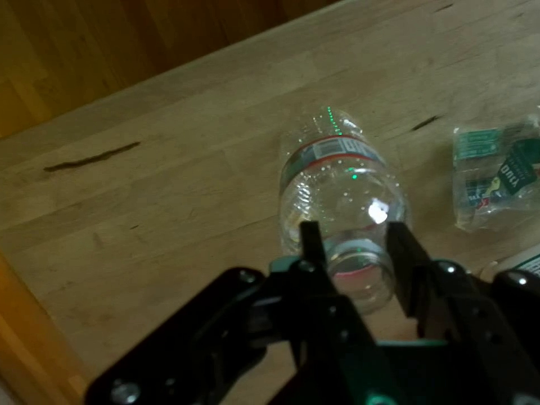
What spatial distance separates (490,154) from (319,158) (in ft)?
0.637

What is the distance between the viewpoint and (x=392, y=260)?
156 millimetres

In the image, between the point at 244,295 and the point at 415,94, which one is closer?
the point at 244,295

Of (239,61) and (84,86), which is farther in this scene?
(84,86)

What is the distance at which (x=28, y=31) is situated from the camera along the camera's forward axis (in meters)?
1.132

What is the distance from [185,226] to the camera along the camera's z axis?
1.164 ft

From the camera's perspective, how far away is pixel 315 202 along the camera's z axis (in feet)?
0.595

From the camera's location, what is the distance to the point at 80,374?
1582 millimetres

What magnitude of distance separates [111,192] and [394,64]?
24.5 centimetres

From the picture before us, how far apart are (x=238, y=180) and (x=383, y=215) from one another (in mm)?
179

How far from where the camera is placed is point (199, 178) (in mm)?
338

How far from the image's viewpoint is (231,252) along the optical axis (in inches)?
14.37

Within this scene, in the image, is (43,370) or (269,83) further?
(43,370)

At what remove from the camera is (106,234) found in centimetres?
35.8

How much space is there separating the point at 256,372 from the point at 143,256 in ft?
0.550

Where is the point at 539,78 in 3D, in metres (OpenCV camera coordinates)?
(0.202, -0.093, 0.307)

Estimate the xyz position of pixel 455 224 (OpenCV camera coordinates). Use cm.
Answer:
(16.0, 1.9, 35.5)

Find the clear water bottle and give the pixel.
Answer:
(343, 188)
